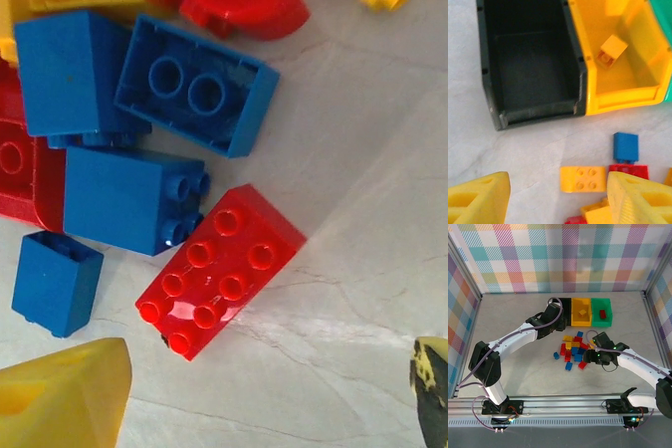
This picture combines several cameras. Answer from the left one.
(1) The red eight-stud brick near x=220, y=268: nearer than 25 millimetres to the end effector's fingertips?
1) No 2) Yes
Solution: 1
